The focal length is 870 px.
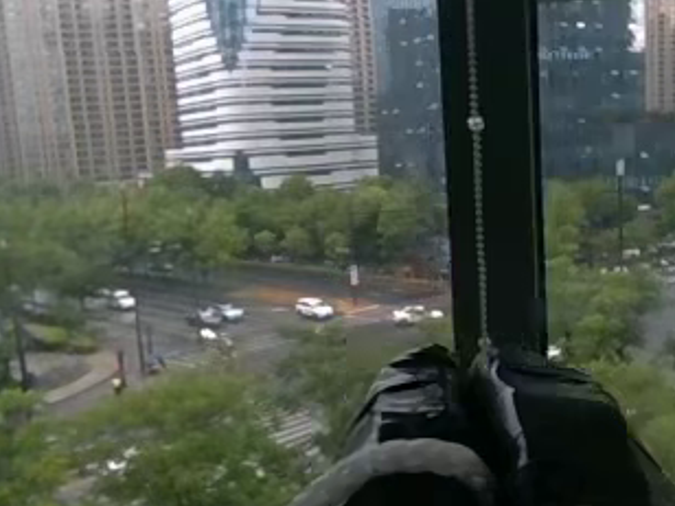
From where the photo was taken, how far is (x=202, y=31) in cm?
84.5

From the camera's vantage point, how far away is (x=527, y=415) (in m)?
0.075

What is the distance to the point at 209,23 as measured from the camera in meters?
0.843

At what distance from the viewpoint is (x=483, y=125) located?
2.017 feet

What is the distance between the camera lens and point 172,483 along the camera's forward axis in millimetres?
914

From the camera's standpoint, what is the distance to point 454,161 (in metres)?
0.631

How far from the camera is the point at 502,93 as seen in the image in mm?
603
